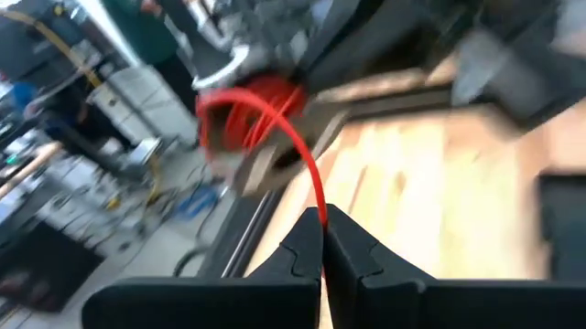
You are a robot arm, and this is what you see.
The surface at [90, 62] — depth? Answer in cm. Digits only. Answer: 209.3
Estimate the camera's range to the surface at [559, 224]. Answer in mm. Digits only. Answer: 313
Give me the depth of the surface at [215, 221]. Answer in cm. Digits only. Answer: 178.4
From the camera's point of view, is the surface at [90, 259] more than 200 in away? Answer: Nope
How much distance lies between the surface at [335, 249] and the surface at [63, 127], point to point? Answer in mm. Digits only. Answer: 2738
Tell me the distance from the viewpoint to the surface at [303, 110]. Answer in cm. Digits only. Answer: 14.5
